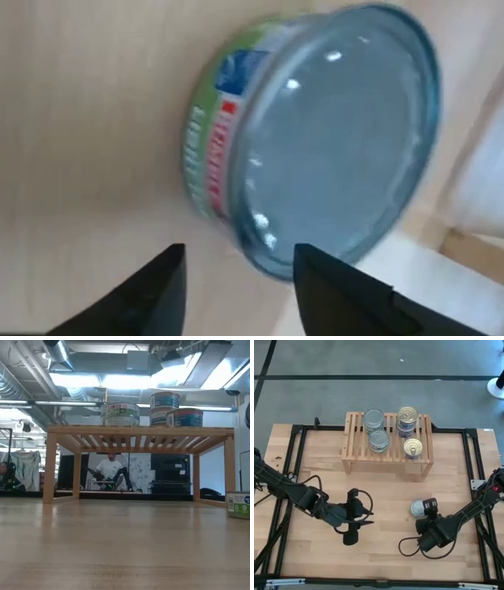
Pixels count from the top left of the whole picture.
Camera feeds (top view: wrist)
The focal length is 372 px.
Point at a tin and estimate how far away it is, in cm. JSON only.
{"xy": [316, 135], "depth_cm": 10.3}
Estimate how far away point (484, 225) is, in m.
0.26
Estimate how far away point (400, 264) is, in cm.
21.8
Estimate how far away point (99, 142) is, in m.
0.10
